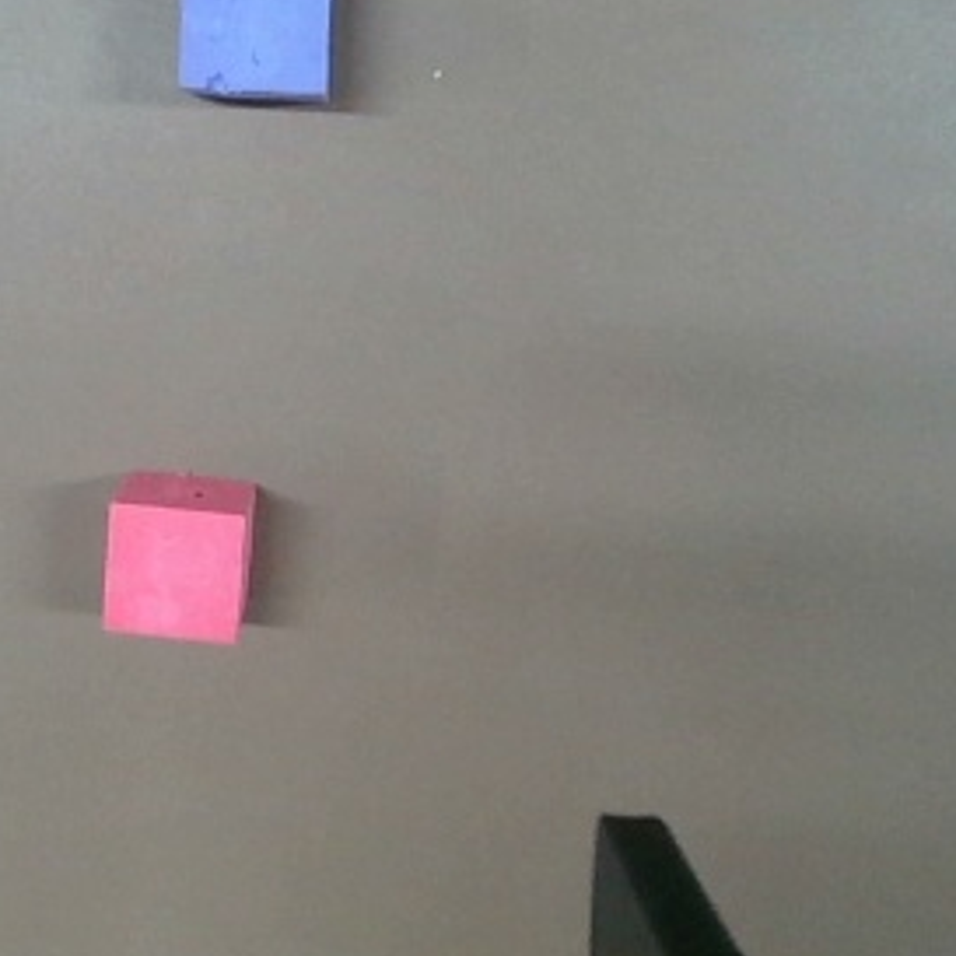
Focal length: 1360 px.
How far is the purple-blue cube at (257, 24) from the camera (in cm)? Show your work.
True size ≈ 6.0 cm
Endpoints: (183, 24), (330, 24)
Size in the image = 330 - 183 = 147 px
Depth = focal length · true size / size in the image = 1360 · 6.0 / 147 = 55.5 cm
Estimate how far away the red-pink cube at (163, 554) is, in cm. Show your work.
True size ≈ 6.1 cm
Endpoints: (109, 548), (248, 564)
Size in the image = √((248 - 109)² + (564 - 548)²) = 140 px
Depth = focal length · true size / size in the image = 1360 · 6.1 / 140 = 59.3 cm
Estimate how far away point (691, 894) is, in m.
0.13
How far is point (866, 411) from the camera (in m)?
0.63
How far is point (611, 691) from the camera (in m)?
0.65
